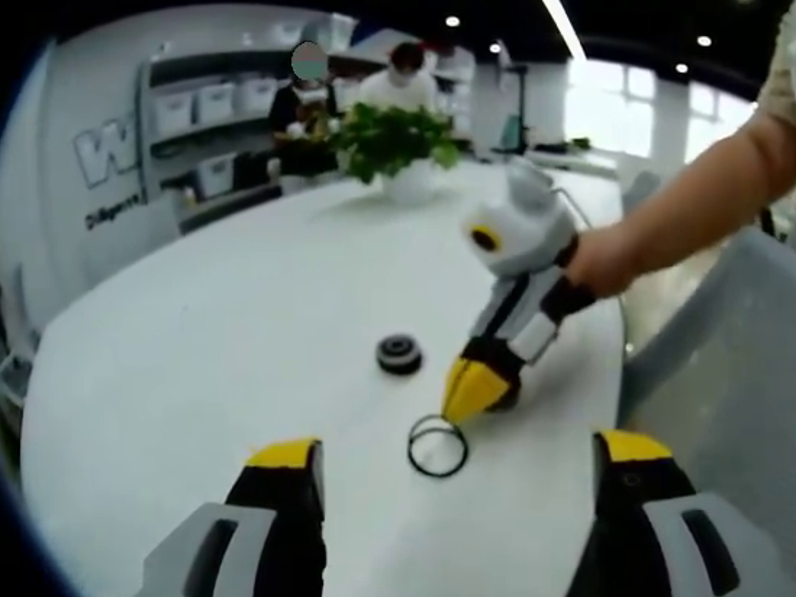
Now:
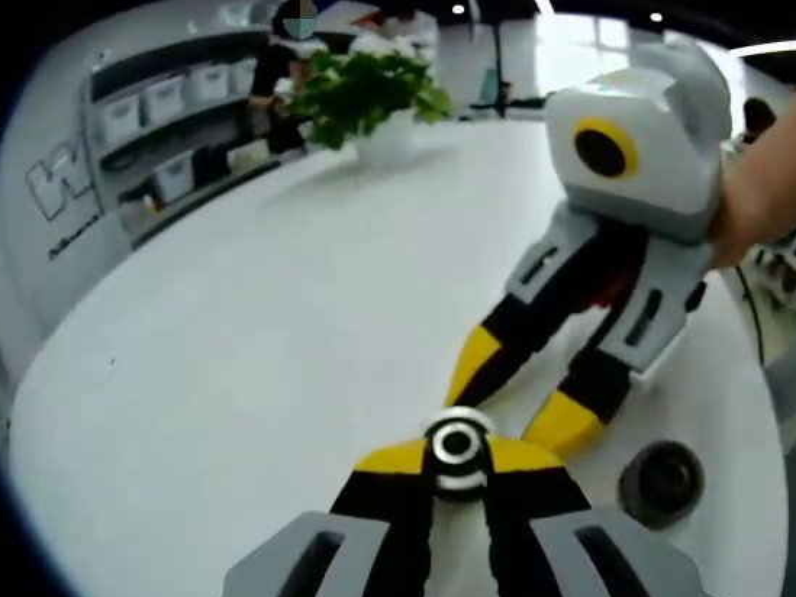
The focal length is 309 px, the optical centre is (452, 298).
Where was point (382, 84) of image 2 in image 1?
[406, 139]
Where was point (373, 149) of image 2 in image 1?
[396, 188]
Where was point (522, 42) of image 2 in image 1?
[553, 87]
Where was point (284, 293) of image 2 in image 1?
[323, 281]
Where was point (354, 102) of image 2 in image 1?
[384, 147]
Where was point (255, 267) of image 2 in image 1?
[303, 263]
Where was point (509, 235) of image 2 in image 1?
[472, 263]
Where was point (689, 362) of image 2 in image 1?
[557, 342]
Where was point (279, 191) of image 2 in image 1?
[317, 210]
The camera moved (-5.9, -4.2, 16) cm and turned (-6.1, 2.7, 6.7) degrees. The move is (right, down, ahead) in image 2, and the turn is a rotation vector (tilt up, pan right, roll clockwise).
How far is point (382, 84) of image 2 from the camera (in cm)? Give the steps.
In image 1: (406, 139)
Lens distortion: too large to triangulate
Depth by eye ~ 48.3 cm
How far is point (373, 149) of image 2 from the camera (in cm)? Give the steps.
In image 1: (396, 188)
Lens distortion: too large to triangulate
Depth by eye ~ 59.9 cm
